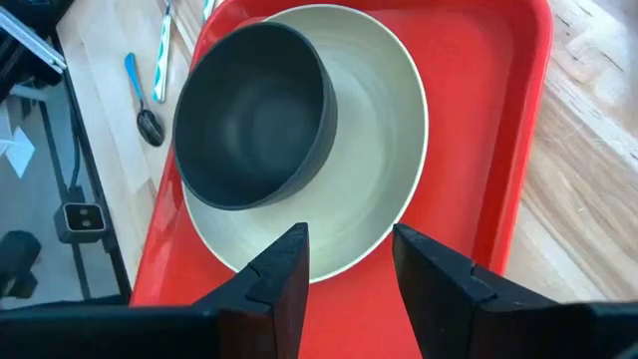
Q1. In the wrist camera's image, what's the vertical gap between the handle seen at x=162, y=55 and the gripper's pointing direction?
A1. 60 mm up

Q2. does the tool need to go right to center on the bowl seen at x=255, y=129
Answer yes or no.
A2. No

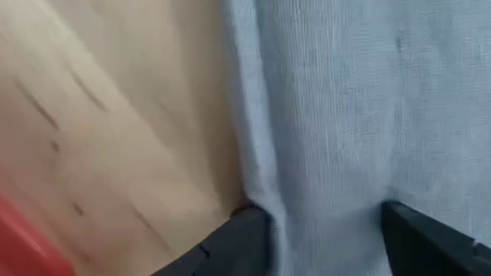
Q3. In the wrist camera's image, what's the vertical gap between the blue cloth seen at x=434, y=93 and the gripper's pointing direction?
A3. 36 mm up

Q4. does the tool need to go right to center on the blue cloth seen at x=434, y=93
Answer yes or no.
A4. Yes

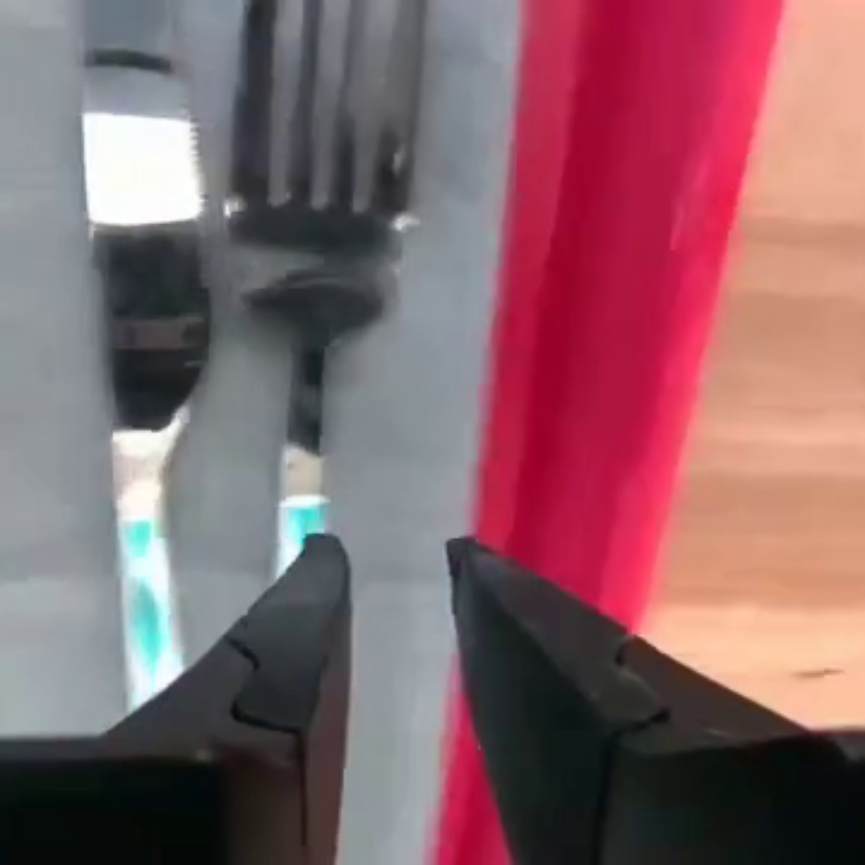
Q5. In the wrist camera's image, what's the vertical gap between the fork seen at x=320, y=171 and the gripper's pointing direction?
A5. 51 mm up

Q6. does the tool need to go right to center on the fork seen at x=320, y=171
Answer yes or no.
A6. No

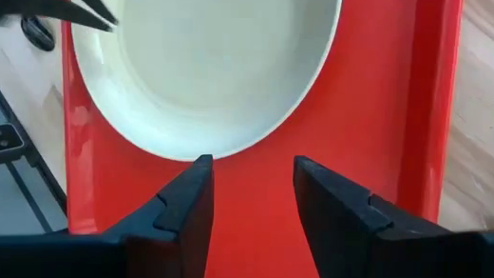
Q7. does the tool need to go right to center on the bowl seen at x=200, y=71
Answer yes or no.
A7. No

